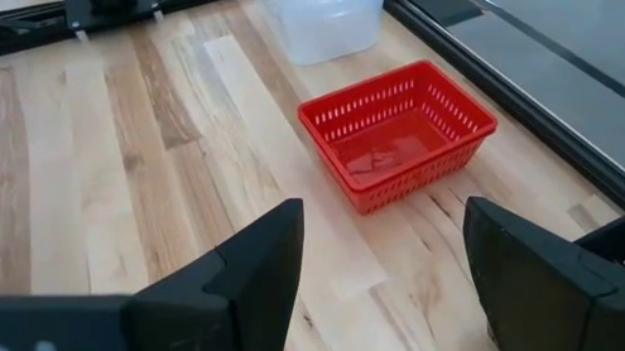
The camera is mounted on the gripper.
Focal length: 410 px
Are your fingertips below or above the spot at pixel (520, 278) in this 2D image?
Above.
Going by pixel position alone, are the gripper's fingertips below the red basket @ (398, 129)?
Yes.
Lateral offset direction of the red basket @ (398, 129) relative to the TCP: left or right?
Right.
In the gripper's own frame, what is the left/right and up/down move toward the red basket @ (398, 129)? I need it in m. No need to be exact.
0.04 meters right; 0.08 meters down.
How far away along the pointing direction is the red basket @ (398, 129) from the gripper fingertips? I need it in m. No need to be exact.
0.33 meters.
